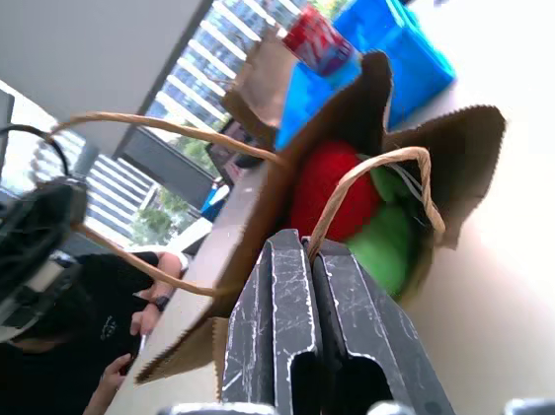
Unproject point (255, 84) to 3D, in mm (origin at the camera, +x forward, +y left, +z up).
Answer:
(627, 36, 200)

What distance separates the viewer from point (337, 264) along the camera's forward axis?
0.076 meters

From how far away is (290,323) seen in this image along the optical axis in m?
0.062

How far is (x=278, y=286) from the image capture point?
0.069m

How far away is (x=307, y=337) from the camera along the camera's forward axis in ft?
0.197

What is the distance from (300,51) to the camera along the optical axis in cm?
50.8

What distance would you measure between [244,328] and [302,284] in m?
0.013

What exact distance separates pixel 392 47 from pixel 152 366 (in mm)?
326

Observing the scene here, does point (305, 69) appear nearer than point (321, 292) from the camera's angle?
No

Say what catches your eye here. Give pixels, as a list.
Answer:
- red toy (330,186)

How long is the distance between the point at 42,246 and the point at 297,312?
18.2 cm

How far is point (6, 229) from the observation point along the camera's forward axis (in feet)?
0.613

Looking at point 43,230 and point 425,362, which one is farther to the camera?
point 43,230

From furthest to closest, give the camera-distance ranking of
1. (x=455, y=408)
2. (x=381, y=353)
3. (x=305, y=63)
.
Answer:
(x=305, y=63), (x=455, y=408), (x=381, y=353)

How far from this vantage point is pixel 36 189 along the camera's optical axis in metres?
0.188

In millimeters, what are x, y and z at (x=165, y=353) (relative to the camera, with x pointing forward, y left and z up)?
(180, 52, -68)

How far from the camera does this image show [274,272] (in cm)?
7.2
